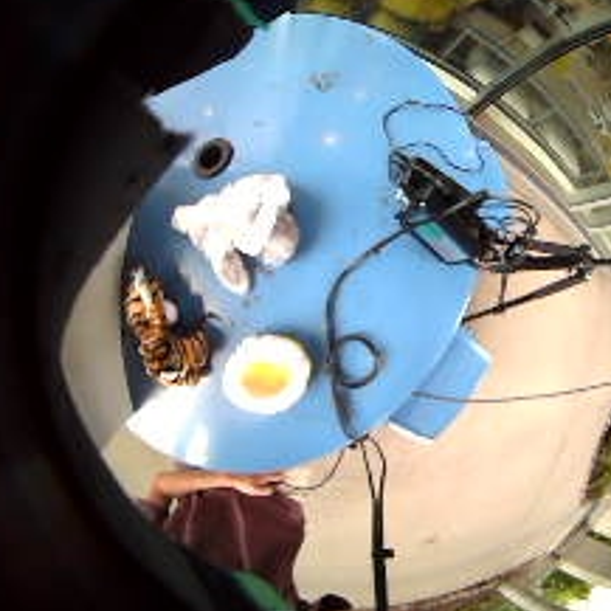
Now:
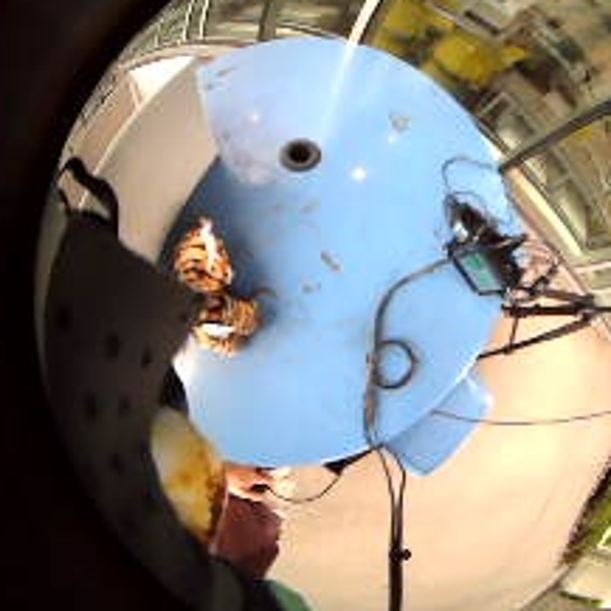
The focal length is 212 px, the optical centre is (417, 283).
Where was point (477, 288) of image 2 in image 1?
[443, 258]
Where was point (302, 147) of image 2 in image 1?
[212, 149]
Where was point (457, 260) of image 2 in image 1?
[413, 230]
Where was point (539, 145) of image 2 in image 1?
[514, 79]
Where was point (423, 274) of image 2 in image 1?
[373, 256]
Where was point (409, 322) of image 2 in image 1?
[365, 313]
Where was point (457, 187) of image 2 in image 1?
[405, 140]
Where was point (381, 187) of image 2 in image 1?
[306, 163]
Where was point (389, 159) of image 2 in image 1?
[313, 127]
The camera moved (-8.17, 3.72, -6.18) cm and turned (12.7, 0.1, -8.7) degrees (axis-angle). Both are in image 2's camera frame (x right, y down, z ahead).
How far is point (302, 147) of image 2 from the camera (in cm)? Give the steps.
Same point in image 1: (212, 149)
Lens distortion: too large to triangulate
Depth by eye ≈ 32.0 cm
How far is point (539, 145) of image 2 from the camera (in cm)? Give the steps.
Same point in image 1: (514, 79)
Lens distortion: too large to triangulate
Depth by eye ≈ 83.8 cm
